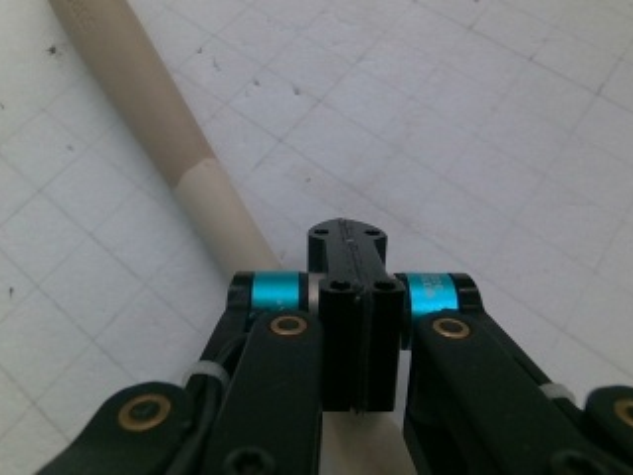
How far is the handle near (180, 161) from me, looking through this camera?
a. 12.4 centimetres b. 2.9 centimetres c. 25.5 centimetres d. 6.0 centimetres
a
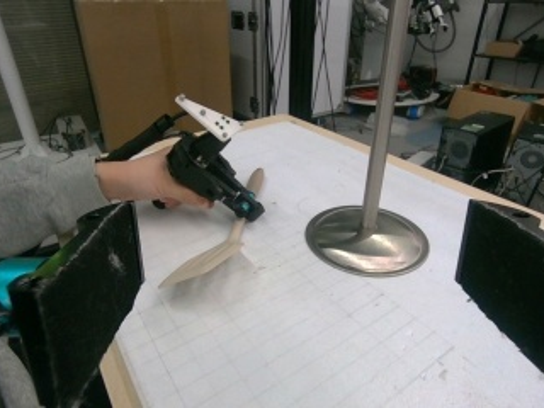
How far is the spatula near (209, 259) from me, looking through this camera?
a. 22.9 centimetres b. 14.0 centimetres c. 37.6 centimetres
c
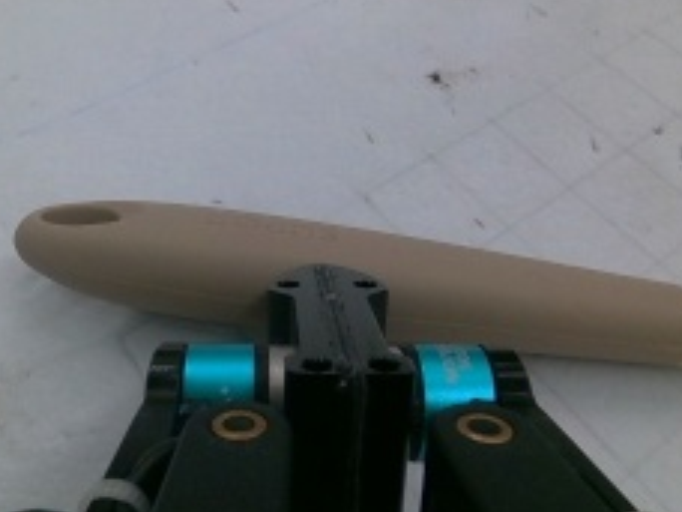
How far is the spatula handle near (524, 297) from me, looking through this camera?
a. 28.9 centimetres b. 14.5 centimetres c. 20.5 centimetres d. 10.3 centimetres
d
